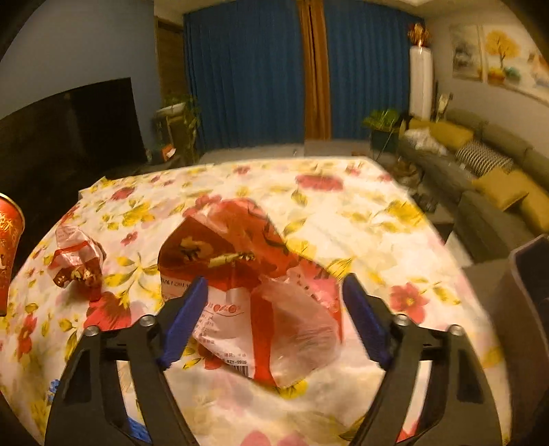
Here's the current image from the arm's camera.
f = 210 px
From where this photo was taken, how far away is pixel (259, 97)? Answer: 2.620 m
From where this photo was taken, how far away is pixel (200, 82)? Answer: 2.470 m
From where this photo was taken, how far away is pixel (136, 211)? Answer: 0.322 m
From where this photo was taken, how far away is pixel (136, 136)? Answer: 1.417 m
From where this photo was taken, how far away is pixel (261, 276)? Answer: 0.120 m
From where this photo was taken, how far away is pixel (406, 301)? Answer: 0.153 m
